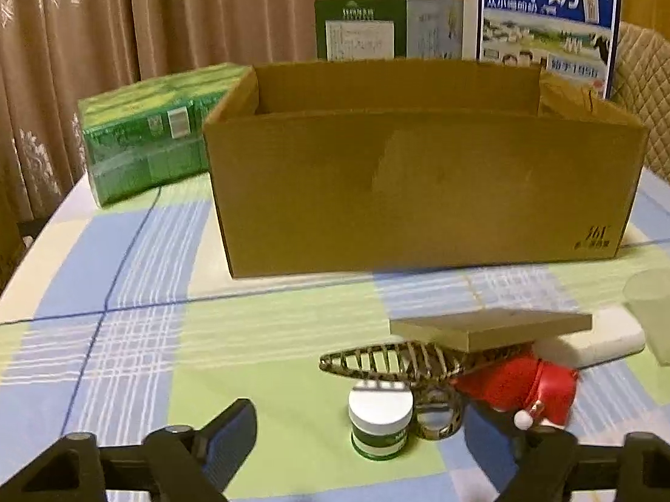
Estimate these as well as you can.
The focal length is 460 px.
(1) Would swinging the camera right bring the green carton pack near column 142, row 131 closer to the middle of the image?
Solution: no
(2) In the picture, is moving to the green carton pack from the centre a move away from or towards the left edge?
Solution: towards
